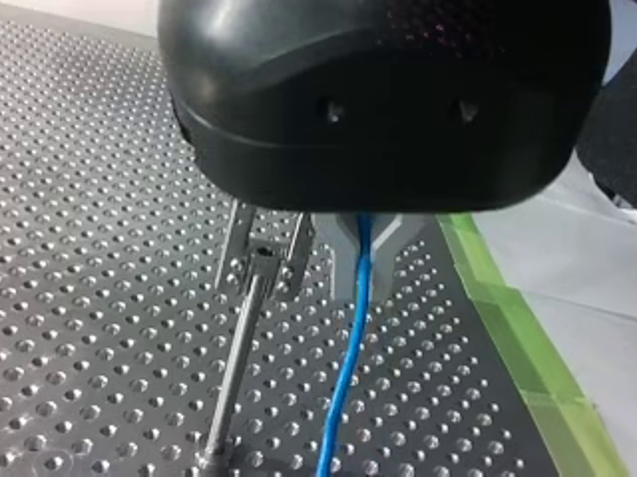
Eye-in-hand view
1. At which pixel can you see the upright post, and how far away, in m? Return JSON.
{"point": [233, 368], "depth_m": 0.255}
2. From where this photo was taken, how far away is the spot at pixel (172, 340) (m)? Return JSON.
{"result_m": 0.346}
